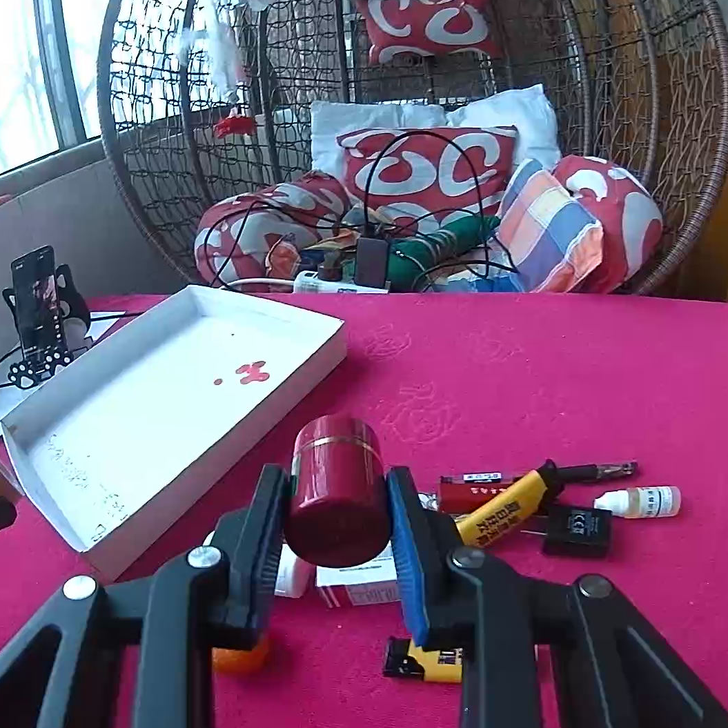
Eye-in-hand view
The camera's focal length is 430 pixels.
**Question:** Towing the red canister and the yellow lighter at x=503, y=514 away from the lens together, is the yellow lighter the trailing one?
**Answer:** No.

**Question:** If this photo were flipped left to right, would the red canister appear to the left or right of the yellow lighter?
**Answer:** Right.

**Question:** If each half of the frame held a separate inventory, which half's inventory, right or left, would be missing the yellow lighter?
**Answer:** Left.

